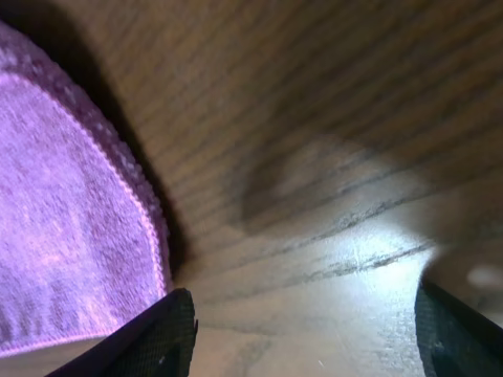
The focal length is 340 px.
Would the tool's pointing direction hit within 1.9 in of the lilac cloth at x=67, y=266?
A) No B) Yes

A

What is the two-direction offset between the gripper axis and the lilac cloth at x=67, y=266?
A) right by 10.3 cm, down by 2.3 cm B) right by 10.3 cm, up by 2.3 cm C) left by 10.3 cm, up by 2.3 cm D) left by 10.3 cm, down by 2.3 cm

D

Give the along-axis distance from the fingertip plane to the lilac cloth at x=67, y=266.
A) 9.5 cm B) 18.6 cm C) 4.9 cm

C

